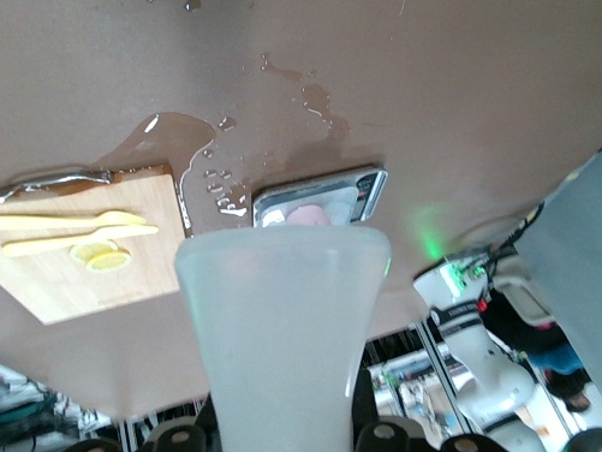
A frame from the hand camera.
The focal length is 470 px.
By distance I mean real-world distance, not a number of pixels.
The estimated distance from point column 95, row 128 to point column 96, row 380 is 88 cm.
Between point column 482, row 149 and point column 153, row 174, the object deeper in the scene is point column 482, row 149.
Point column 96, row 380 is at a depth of 115 cm.
